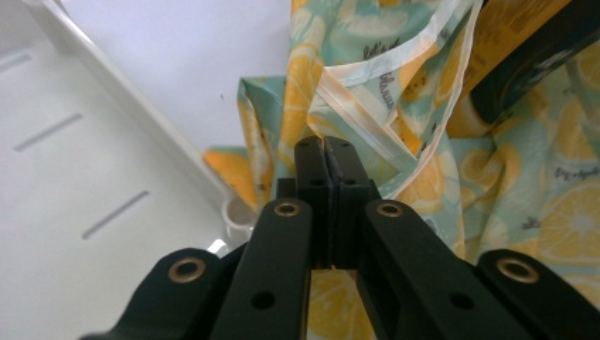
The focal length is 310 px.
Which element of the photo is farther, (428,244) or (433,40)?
(433,40)

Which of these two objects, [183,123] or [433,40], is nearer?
[433,40]

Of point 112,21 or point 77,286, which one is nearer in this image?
point 77,286

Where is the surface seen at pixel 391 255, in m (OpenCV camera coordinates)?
(0.019, 0.018, 0.062)

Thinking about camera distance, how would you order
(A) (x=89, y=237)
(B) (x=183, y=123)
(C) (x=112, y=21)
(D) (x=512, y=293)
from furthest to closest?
(C) (x=112, y=21), (B) (x=183, y=123), (A) (x=89, y=237), (D) (x=512, y=293)

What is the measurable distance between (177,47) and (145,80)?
0.113ft

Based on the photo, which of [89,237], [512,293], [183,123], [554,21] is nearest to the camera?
[512,293]

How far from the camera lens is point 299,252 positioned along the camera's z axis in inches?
2.47

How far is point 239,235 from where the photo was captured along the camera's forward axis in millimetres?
156

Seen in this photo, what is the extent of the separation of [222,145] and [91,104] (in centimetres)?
8.0

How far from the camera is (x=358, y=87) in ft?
0.449

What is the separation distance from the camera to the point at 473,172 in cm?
18.4

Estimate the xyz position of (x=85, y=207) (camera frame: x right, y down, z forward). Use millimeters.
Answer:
(-108, 19, 153)

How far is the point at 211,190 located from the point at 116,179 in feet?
0.164

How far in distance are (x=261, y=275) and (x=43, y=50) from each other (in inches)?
8.68

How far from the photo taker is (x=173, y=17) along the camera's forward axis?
8.72 inches

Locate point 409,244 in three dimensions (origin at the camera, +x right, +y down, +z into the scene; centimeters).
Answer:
(2.4, 1.6, 6.5)

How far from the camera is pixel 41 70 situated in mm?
183

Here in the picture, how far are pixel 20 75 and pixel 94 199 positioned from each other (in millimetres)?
95

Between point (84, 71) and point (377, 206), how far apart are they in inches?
7.80

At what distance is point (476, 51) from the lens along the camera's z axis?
0.493 ft

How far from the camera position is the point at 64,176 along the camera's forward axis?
15.9 centimetres

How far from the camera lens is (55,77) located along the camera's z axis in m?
0.182
